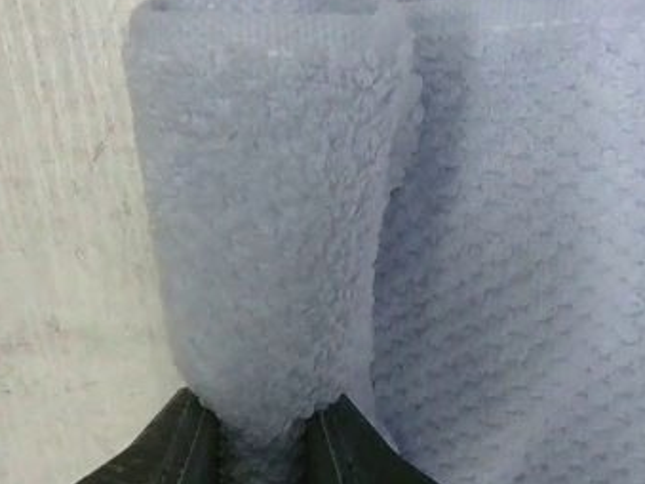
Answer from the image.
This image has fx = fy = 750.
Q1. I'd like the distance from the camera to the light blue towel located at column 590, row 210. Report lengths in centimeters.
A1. Roughly 14 centimeters.

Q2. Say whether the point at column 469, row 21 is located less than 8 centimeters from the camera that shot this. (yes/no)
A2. No.

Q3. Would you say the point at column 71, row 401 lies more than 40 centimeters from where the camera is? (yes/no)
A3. No.

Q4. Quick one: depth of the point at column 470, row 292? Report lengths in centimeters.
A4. Roughly 15 centimeters.

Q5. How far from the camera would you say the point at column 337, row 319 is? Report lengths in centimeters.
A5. Roughly 13 centimeters.

